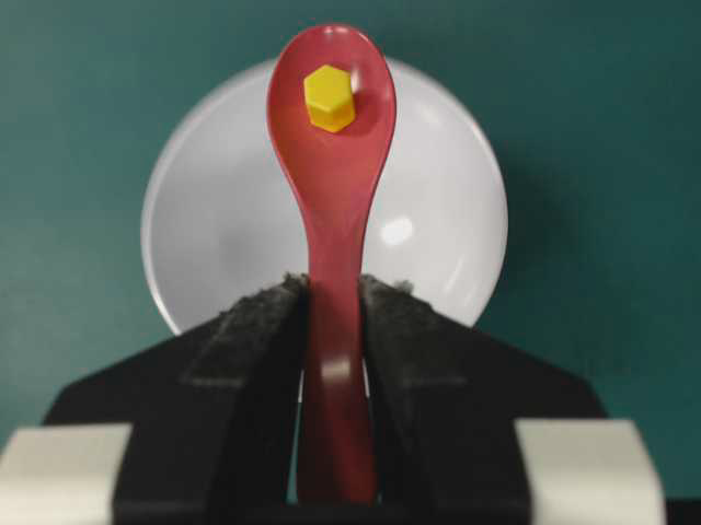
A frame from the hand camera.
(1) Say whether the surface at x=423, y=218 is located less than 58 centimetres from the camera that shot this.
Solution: yes
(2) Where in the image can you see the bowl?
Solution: x=438, y=235
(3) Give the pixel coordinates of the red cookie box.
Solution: I can't find the red cookie box in this picture.
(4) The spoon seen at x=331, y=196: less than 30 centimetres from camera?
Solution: yes
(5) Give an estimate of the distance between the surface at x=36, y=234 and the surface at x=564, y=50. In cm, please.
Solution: 29.8 centimetres
